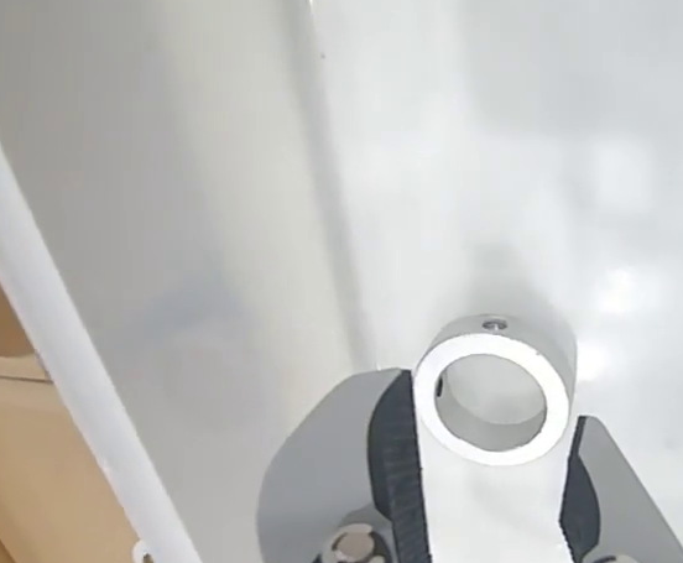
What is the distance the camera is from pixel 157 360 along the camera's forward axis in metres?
0.19

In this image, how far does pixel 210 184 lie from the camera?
0.681ft

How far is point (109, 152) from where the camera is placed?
0.18 m

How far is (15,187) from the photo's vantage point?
0.11 metres

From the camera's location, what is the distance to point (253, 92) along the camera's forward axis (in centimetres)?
19.0

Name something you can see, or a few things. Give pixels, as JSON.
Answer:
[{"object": "silver ring collar", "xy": [491, 447]}]

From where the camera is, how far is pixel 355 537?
0.270ft

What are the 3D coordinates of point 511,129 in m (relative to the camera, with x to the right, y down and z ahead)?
(0.044, -0.040, 0.163)

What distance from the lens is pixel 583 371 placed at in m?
0.18

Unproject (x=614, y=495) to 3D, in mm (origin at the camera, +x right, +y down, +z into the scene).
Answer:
(46, 35, 91)

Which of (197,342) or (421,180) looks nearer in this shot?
(421,180)

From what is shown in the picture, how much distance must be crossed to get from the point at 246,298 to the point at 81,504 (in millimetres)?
169

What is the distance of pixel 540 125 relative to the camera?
15.9 cm

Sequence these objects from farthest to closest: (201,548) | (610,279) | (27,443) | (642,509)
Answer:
(27,443) → (610,279) → (201,548) → (642,509)

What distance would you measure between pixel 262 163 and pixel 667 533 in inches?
6.11

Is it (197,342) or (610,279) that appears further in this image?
(197,342)

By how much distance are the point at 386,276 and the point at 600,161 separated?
0.07 metres

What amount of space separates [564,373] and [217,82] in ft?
0.42
